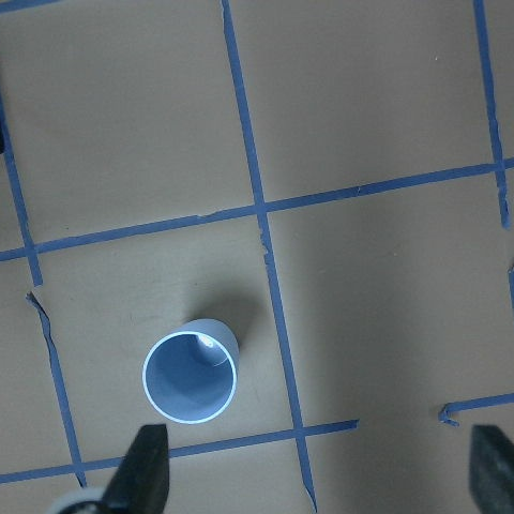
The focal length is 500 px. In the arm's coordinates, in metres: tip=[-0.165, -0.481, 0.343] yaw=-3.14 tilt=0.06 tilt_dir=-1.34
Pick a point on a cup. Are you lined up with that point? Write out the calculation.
Cup: at (190, 375)
Spot straight below the gripper: (296, 296)
Gap right in the image ~ -0.108 m
Gap up in the image ~ -0.074 m
Image right, in the arm's axes = (cos(yaw), sin(yaw)) = (cos(-3.14), sin(-3.14)) = (-1.000, -0.002)
Image up, in the arm's axes = (-sin(yaw), cos(yaw)) = (0.002, -1.000)
Move = gap right * image right + gap up * image up = -0.108 * (-1.000, -0.002) + (-0.074) * (0.002, -1.000) = (0.108, 0.074) m
Target = tip + move = (-0.165, -0.481) + (0.108, 0.074) = (-0.057, -0.407) m
Length of the move = sqrt(0.108**2 + 0.074**2) = 0.131 m
Lined up (within 0.02 m)? 0.131 >= 0.02, so no
